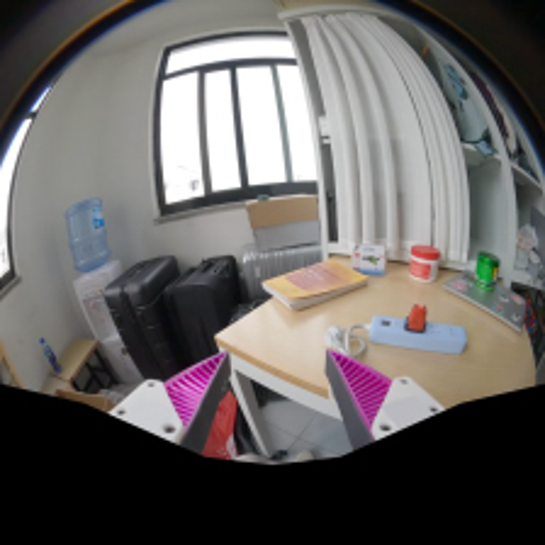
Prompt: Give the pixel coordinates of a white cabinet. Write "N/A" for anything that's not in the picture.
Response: x=390, y=135

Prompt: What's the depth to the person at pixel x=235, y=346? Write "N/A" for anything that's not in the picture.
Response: N/A

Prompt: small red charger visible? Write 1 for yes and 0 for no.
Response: 1

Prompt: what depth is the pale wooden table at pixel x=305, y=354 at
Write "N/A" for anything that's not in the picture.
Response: approx. 321 mm

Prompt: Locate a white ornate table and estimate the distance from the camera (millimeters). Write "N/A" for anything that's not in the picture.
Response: N/A

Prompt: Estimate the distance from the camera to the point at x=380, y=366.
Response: approx. 266 mm

